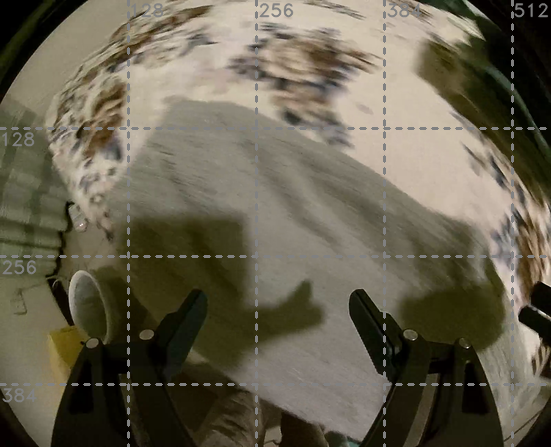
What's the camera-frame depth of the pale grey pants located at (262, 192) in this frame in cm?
19.6
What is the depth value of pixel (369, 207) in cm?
18.1
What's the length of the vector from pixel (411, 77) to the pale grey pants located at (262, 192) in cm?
28.9
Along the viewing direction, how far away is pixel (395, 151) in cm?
19.0
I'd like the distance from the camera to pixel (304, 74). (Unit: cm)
21.5
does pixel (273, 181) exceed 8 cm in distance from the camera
yep
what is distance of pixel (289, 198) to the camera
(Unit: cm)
19.1
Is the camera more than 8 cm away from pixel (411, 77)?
yep
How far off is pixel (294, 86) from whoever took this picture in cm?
21.4
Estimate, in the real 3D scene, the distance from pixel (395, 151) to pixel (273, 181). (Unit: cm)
13.8
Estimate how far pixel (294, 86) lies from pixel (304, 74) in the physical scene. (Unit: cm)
2.7
